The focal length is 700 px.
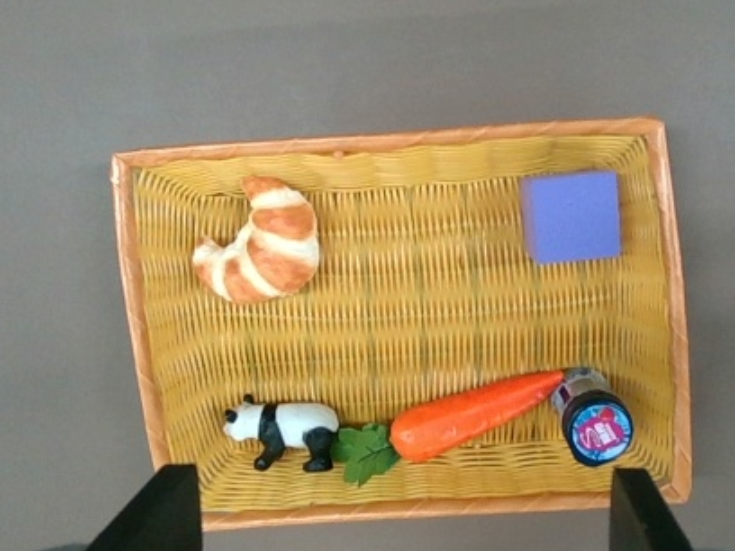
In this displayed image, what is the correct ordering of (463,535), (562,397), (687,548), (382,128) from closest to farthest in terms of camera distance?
(687,548), (562,397), (382,128), (463,535)

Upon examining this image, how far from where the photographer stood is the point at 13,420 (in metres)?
0.61

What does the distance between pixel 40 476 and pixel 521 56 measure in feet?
1.72

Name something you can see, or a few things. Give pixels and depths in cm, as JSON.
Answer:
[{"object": "croissant", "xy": [258, 243], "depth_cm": 52.3}, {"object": "small bottle", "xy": [598, 429], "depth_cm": 47.0}, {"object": "carrot", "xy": [471, 413], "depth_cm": 53.9}, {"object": "purple cube", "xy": [571, 216], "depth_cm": 47.6}]

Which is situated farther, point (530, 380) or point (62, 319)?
point (62, 319)

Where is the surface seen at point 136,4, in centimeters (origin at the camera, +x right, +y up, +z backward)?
(-18.0, 21.2, -55.8)

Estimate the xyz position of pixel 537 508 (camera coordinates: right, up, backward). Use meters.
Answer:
(0.125, -0.170, -0.505)

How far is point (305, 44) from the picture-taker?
54.7 cm

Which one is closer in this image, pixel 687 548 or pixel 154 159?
pixel 687 548

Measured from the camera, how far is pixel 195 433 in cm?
56.6

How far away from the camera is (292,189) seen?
53.7 cm

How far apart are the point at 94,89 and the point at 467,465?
419mm

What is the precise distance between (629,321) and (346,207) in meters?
0.24

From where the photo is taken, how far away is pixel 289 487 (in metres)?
0.56

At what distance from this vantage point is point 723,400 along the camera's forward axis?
0.55m

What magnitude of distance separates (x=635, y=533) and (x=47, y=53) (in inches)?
22.89

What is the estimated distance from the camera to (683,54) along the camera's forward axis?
20.23 inches

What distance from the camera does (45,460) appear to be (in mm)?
617
